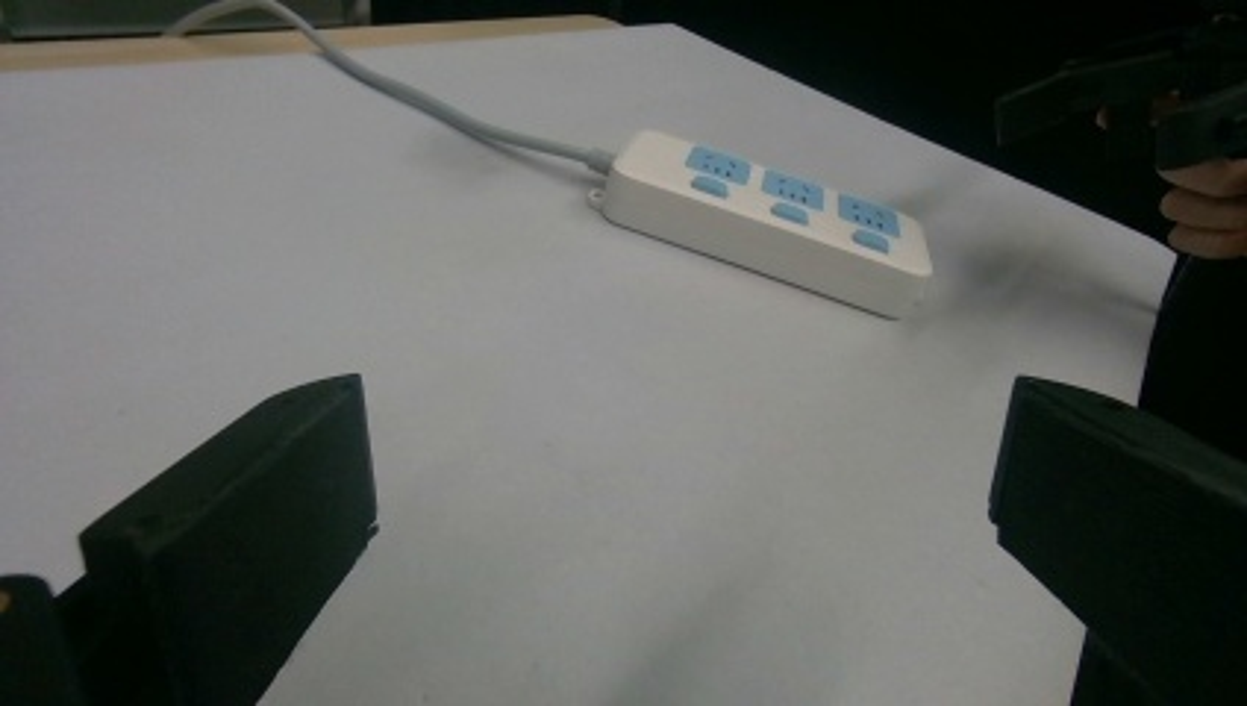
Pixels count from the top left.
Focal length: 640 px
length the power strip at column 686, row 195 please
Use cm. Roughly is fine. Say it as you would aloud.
Sixteen centimetres.

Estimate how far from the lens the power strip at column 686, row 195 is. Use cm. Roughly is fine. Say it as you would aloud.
Thirty-one centimetres.

